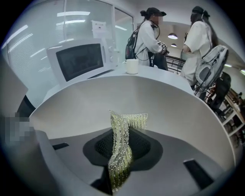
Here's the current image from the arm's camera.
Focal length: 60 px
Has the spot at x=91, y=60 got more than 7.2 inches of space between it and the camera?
Yes
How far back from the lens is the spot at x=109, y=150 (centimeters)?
7.1 centimeters
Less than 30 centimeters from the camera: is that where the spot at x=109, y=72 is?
No
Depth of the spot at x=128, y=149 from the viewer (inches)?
3.3 inches
